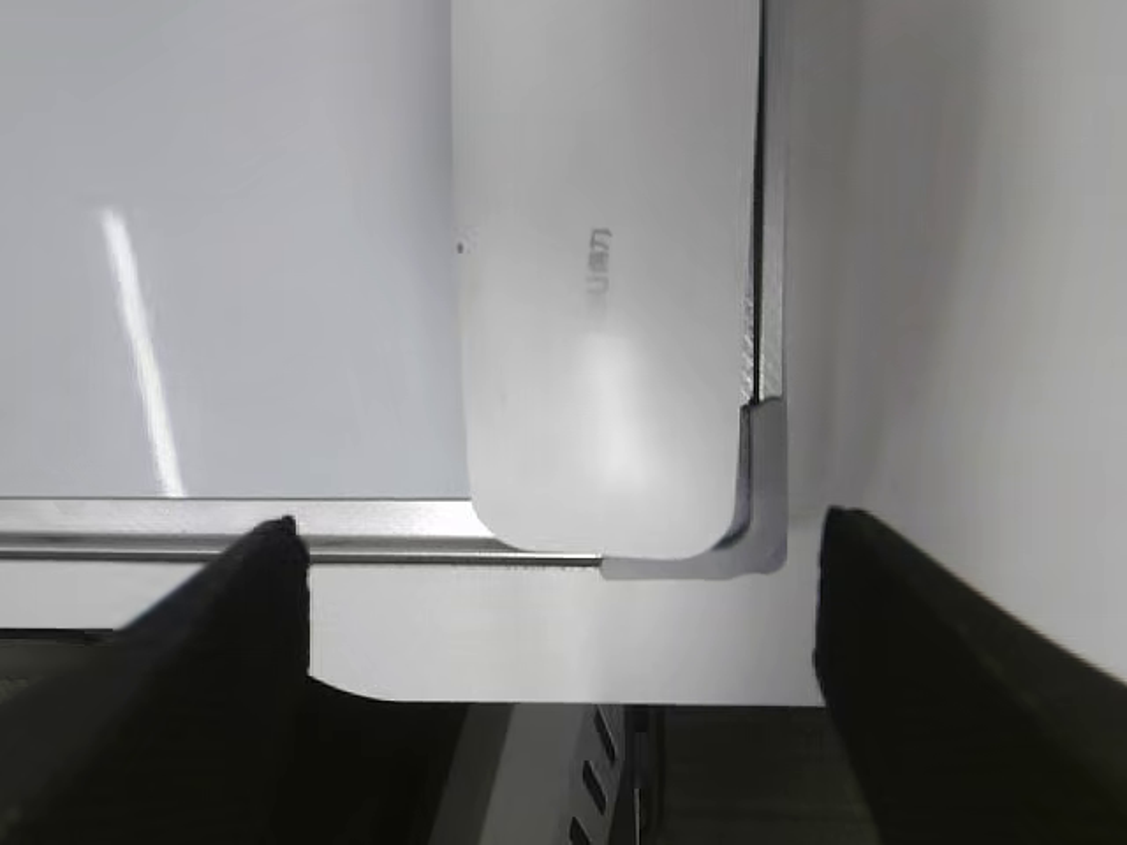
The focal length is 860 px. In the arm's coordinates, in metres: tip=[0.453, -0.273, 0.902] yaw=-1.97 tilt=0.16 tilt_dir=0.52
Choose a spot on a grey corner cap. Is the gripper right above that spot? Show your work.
Grey corner cap: at (749, 511)
Where the gripper would land: (597, 382)
Error right in the picture ≈ 0.039 m
Error up in the picture ≈ -0.039 m
Picture right, in the arm's axes = (cos(yaw), sin(yaw)) = (cos(-1.97), sin(-1.97)) = (-0.389, -0.921)
Picture up, in the arm's axes = (-sin(yaw), cos(yaw)) = (0.921, -0.389)
Move = error right × picture right + error up × picture up = 0.039 × (-0.389, -0.921) + (-0.039) × (0.921, -0.389) = (-0.051, -0.021) m
Goal = tip + move = (0.453, -0.273) + (-0.051, -0.021) = (0.402, -0.294) m
Length of the move = √((-0.051)² + (-0.021)²) = 0.055 m
Lined up (within 0.02 m)? 0.055 ≥ 0.02, so no
